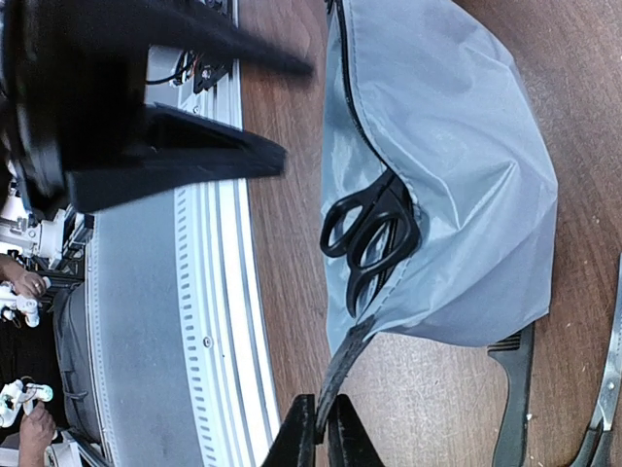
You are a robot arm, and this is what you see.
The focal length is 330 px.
If the image were rotated 90 degrees counterclockwise, would the black comb seen at (512, 352) be below or above the scissors seen at (385, 203)?

above

Which side of the scissors seen at (385, 203) is the midpoint between the scissors seen at (385, 203) and the black comb seen at (512, 352), right or left?

right

